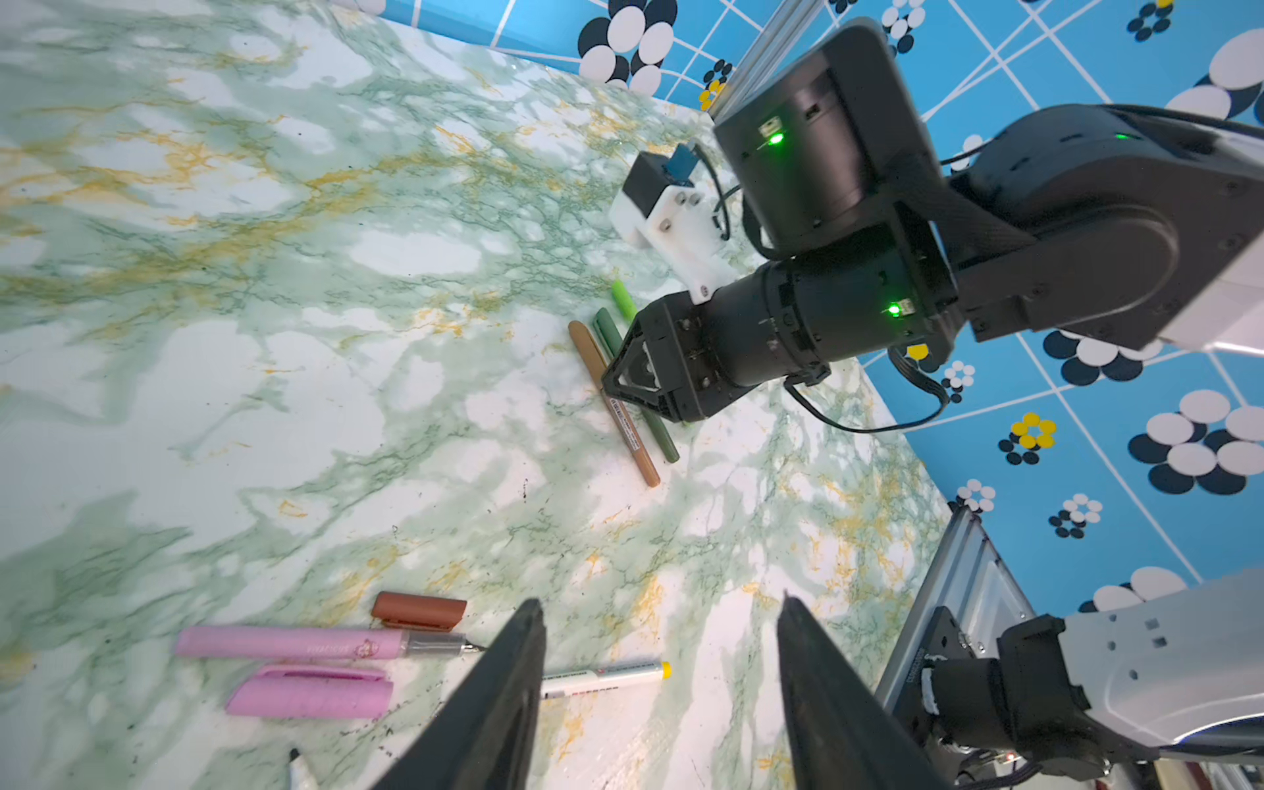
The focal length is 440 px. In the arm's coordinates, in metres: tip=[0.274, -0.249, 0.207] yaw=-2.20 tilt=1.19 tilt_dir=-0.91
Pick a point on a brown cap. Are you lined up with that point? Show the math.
Brown cap: at (423, 613)
Where the gripper would land, going straight down: (435, 679)
Error right in the image ≈ -0.015 m
Error up in the image ≈ 0.026 m
Image right, in the arm's axes = (cos(yaw), sin(yaw)) = (cos(-2.20), sin(-2.20)) = (-0.589, -0.808)
Image up, in the arm's axes = (-sin(yaw), cos(yaw)) = (0.808, -0.589)
Move = error right × image right + error up × image up = -0.015 × (-0.589, -0.808) + 0.026 × (0.808, -0.589) = (0.030, -0.003) m
Target = tip + move = (0.274, -0.249) + (0.030, -0.003) = (0.304, -0.252) m
Length of the move = √(0.030² + (-0.003)²) = 0.030 m
Lined up (within 0.02 m)? 0.030 ≥ 0.02, so no
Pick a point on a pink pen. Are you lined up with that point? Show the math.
Pink pen: at (204, 640)
Where the gripper would land, going straight down: (435, 679)
Error right in the image ≈ -0.093 m
Error up in the image ≈ 0.010 m
Image right, in the arm's axes = (cos(yaw), sin(yaw)) = (cos(-2.20), sin(-2.20)) = (-0.589, -0.808)
Image up, in the arm's axes = (-sin(yaw), cos(yaw)) = (0.808, -0.589)
Move = error right × image right + error up × image up = -0.093 × (-0.589, -0.808) + 0.010 × (0.808, -0.589) = (0.063, 0.069) m
Target = tip + move = (0.274, -0.249) + (0.063, 0.069) = (0.337, -0.180) m
Length of the move = √(0.063² + 0.069²) = 0.093 m
Lined up (within 0.02 m)? 0.093 ≥ 0.02, so no
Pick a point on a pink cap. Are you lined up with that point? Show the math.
Pink cap: at (287, 689)
Where the gripper would land, going straight down: (435, 679)
Error right in the image ≈ -0.059 m
Error up in the image ≈ -0.004 m
Image right, in the arm's axes = (cos(yaw), sin(yaw)) = (cos(-2.20), sin(-2.20)) = (-0.589, -0.808)
Image up, in the arm's axes = (-sin(yaw), cos(yaw)) = (0.808, -0.589)
Move = error right × image right + error up × image up = -0.059 × (-0.589, -0.808) + (-0.004) × (0.808, -0.589) = (0.032, 0.050) m
Target = tip + move = (0.274, -0.249) + (0.032, 0.050) = (0.306, -0.199) m
Length of the move = √(0.032² + 0.050²) = 0.059 m
Lined up (within 0.02 m)? 0.059 ≥ 0.02, so no
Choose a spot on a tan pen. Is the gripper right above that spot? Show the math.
Tan pen: at (581, 336)
Where the gripper would land, going straight down: (435, 679)
Error right in the image ≈ 0.048 m
Error up in the image ≈ 0.219 m
Image right, in the arm's axes = (cos(yaw), sin(yaw)) = (cos(-2.20), sin(-2.20)) = (-0.589, -0.808)
Image up, in the arm's axes = (-sin(yaw), cos(yaw)) = (0.808, -0.589)
Move = error right × image right + error up × image up = 0.048 × (-0.589, -0.808) + 0.219 × (0.808, -0.589) = (0.149, -0.168) m
Target = tip + move = (0.274, -0.249) + (0.149, -0.168) = (0.423, -0.417) m
Length of the move = √(0.149² + (-0.168)²) = 0.225 m
Lined up (within 0.02 m)? 0.225 ≥ 0.02, so no
